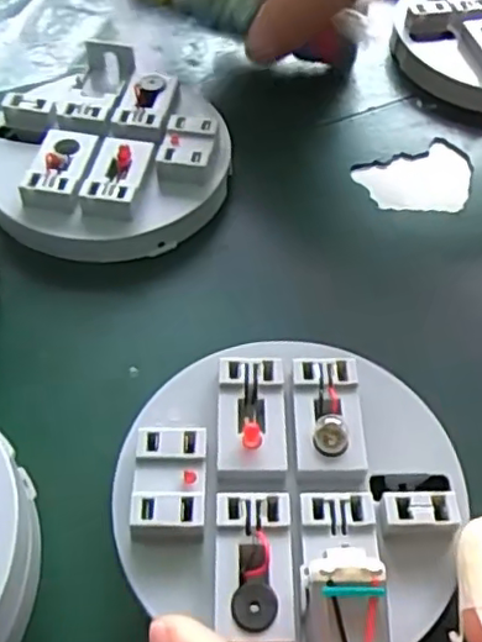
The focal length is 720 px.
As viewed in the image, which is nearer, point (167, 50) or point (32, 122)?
point (32, 122)

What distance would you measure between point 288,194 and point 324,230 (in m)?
0.023

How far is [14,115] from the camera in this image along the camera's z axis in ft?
0.994

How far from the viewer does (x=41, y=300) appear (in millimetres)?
269

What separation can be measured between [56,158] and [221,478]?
0.148 m

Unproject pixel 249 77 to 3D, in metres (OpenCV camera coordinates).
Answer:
(0.004, -0.120, 0.347)

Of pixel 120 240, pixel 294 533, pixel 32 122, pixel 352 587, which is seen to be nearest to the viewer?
pixel 352 587

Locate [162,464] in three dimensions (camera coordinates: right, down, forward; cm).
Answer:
(-2.3, 4.2, 21.3)

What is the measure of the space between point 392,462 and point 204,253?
0.116 metres

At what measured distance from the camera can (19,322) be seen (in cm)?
26.4

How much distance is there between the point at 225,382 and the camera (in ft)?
0.750

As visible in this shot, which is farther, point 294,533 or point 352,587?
point 294,533

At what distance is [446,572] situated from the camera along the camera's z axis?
20.6cm

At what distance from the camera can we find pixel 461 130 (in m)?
0.332

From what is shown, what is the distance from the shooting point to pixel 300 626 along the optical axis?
0.632 ft

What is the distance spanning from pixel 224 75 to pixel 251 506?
224mm

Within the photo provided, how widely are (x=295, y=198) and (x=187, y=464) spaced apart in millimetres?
141

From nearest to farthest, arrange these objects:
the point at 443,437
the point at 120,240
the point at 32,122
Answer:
the point at 443,437 < the point at 120,240 < the point at 32,122

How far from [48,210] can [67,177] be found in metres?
0.015

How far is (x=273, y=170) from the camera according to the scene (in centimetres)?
31.5

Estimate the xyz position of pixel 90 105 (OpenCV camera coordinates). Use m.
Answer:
(-0.065, -0.093, 0.305)

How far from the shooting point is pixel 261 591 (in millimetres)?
194
